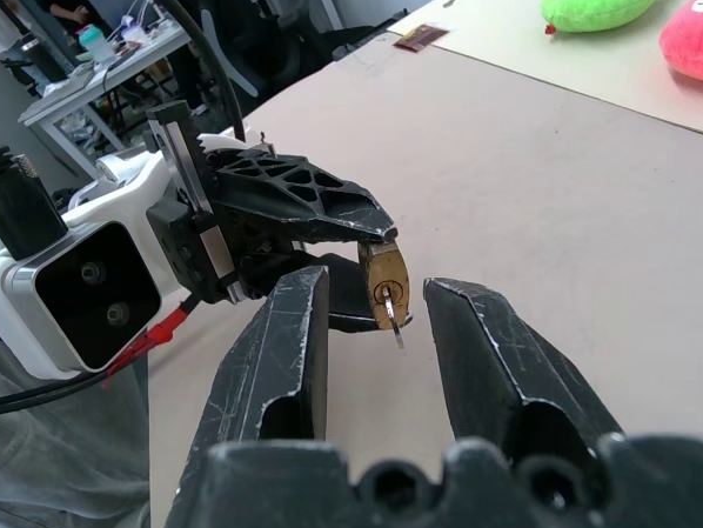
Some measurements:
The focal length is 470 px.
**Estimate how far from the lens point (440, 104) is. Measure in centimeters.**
45.2

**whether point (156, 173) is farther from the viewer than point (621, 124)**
no

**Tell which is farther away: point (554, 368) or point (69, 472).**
point (69, 472)

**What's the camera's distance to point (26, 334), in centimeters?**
13.8

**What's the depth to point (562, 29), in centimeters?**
43.5

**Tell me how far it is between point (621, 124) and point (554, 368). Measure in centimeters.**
32.5

